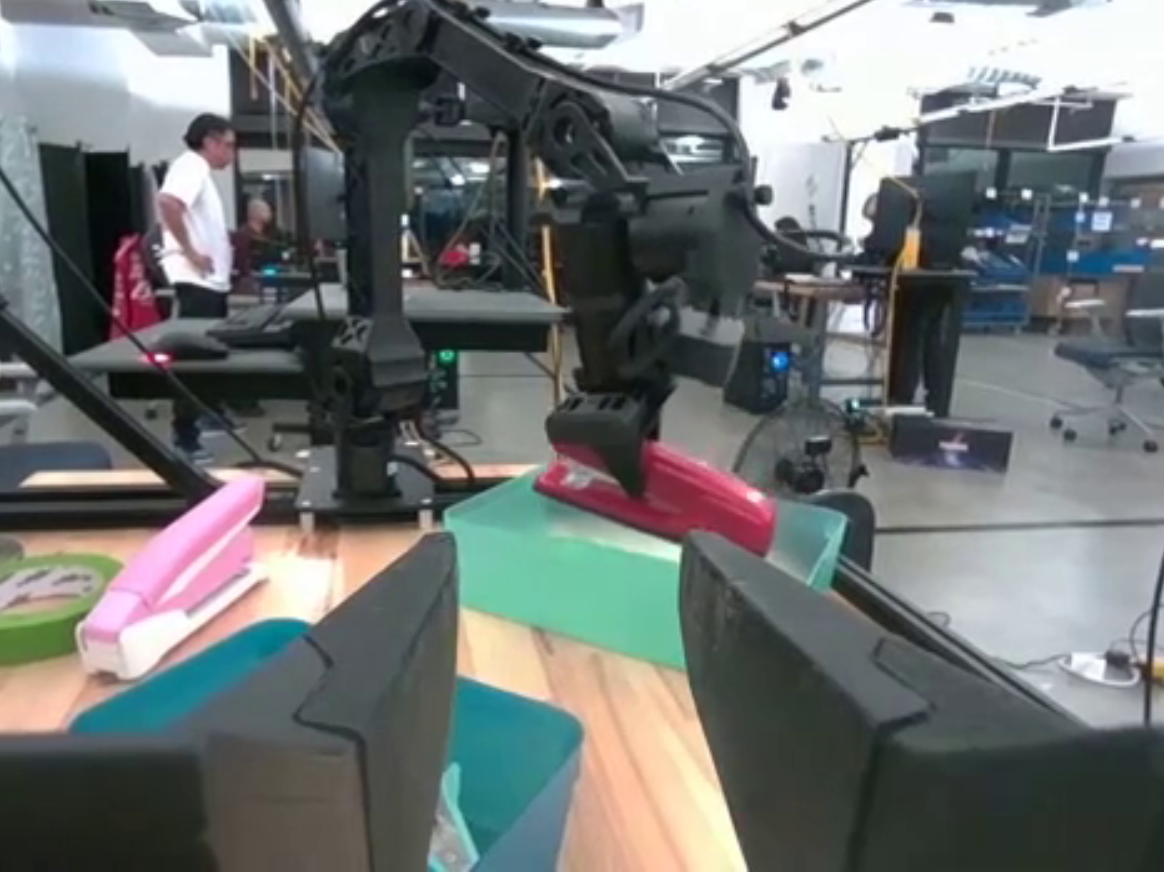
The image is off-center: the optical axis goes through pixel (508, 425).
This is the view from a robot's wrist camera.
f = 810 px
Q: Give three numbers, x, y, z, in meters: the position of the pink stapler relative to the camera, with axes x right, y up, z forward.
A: (-0.203, -0.097, 0.525)
